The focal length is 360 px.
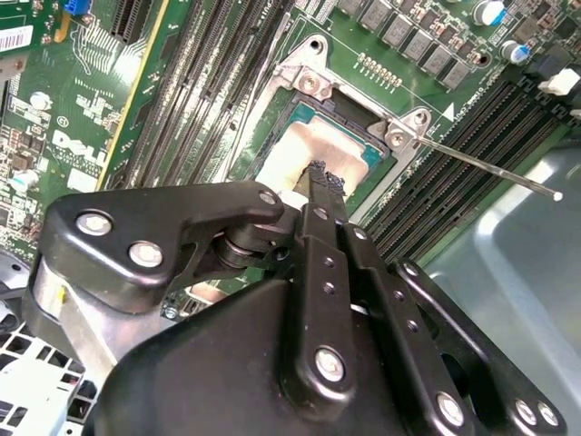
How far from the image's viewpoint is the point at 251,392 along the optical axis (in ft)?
0.188

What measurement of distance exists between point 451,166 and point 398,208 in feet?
0.106

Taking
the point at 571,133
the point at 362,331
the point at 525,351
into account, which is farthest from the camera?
the point at 571,133

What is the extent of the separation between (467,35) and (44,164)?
0.660 ft

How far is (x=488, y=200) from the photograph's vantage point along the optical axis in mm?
183

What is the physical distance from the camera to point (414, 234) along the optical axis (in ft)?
0.634

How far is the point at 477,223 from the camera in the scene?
189 mm

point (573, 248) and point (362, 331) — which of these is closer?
point (362, 331)

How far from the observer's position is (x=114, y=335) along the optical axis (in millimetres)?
63

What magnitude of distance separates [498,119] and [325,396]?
148mm

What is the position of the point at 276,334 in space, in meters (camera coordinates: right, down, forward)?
(-0.002, 0.023, 0.071)

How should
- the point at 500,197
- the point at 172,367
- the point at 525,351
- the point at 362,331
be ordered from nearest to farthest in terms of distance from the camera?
1. the point at 172,367
2. the point at 362,331
3. the point at 525,351
4. the point at 500,197

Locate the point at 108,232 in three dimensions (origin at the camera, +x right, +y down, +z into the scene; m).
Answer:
(-0.034, 0.003, 0.068)

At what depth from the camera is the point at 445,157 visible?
0.167m

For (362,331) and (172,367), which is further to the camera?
(362,331)

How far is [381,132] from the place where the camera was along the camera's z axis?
16.2 centimetres

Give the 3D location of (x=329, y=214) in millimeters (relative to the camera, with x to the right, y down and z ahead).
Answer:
(14, 0, 127)

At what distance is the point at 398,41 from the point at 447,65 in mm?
23

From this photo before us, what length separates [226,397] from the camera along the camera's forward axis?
0.180 feet

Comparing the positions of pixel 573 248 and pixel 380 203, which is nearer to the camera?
pixel 573 248

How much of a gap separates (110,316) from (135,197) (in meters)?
0.028

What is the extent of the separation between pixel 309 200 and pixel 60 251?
0.090 m

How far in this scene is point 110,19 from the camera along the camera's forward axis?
0.141m
